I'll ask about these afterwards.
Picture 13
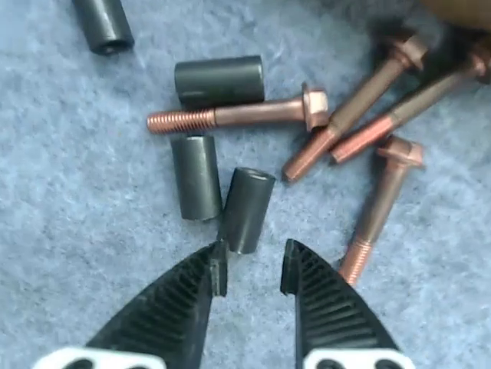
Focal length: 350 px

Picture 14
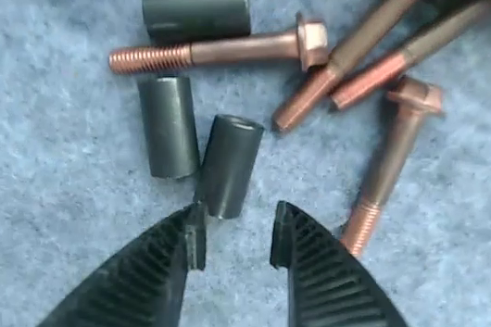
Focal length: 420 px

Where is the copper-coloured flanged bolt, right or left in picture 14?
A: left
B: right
B
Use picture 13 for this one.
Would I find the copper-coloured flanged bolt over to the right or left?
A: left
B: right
B
